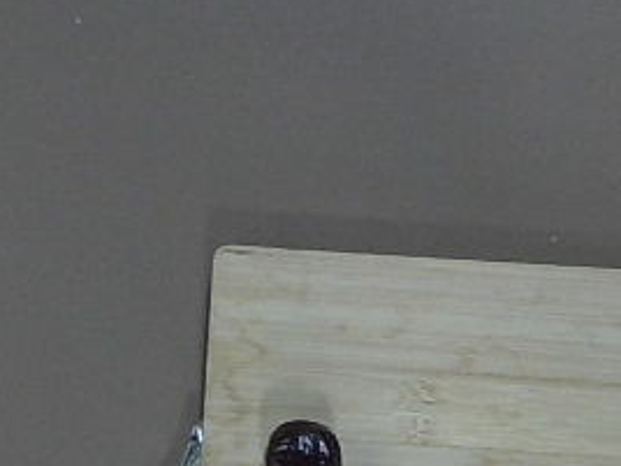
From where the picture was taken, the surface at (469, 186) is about 37.7 cm away.
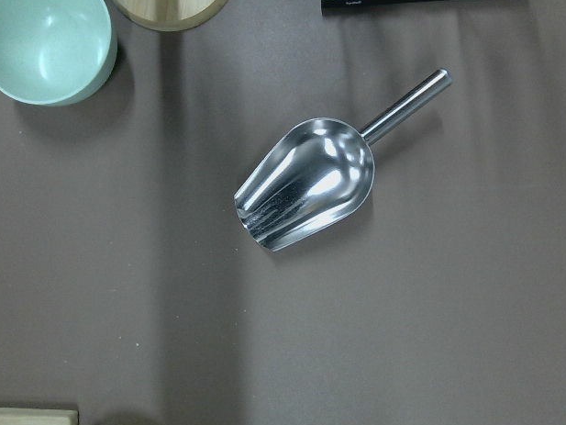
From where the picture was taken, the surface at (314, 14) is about 44.8 cm away.
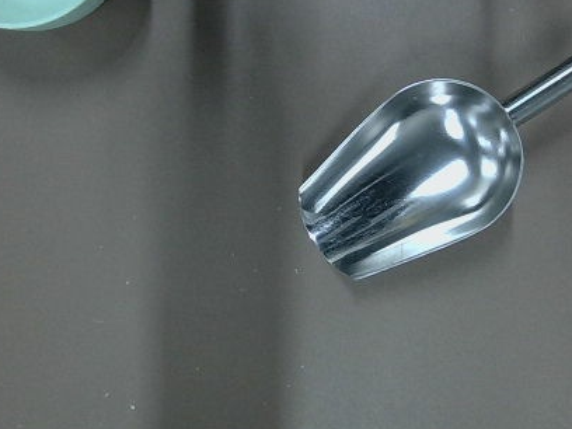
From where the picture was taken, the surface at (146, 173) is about 45.1 cm away.
